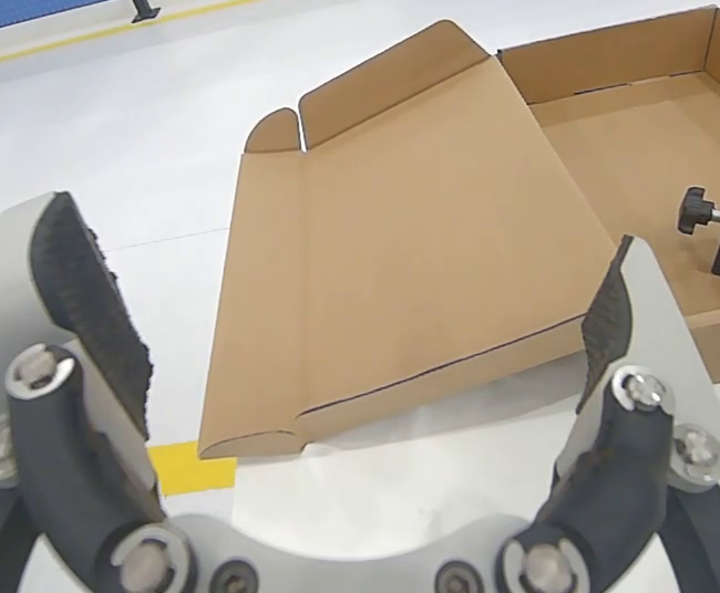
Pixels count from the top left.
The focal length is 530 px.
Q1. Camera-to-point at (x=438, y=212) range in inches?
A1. 15.2 inches

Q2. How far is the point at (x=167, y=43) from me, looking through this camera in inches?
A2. 87.7 inches

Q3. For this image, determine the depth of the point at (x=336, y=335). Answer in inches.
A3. 14.5 inches

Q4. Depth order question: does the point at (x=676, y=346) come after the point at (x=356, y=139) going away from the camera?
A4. no

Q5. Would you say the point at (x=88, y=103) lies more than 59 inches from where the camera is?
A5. yes

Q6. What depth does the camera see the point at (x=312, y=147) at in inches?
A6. 20.3 inches

